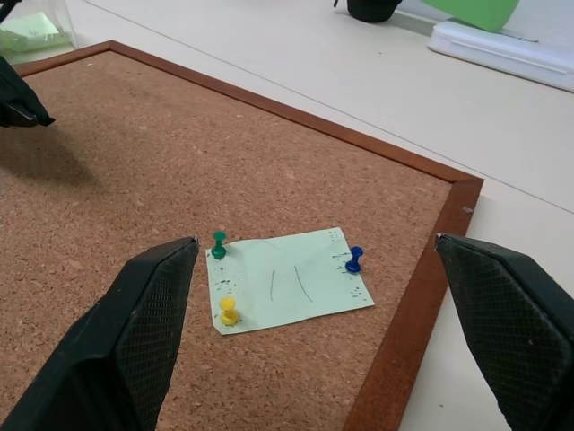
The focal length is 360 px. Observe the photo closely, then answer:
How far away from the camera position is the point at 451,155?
294 mm

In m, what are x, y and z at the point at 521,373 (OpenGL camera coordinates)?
(0.046, -0.030, -0.068)

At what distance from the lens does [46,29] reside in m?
0.37

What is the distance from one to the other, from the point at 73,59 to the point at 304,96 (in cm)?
22.8

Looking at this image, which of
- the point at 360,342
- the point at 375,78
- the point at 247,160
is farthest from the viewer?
the point at 375,78

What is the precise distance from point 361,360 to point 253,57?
363mm

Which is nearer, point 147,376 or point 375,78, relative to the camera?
point 147,376

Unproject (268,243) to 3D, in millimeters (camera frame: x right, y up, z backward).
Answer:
(-7, -15, -192)

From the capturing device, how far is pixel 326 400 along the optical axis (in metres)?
0.14

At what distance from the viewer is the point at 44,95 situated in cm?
28.8

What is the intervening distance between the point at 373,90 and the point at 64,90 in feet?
0.96

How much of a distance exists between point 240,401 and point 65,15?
1.421 feet

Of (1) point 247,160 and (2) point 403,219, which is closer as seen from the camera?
(2) point 403,219

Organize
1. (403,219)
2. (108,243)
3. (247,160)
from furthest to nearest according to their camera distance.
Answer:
(247,160) > (403,219) > (108,243)

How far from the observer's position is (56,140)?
0.803ft

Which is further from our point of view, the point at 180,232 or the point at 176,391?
the point at 180,232

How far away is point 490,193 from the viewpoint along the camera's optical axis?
26.1 centimetres

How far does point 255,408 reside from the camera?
13.5cm

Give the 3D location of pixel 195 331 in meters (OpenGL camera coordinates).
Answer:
(-0.038, -0.051, -0.155)

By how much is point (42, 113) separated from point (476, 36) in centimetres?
48.2

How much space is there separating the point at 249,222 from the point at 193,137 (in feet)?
0.31

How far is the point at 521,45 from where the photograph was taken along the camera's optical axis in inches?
16.75

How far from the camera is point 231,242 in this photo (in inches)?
7.49
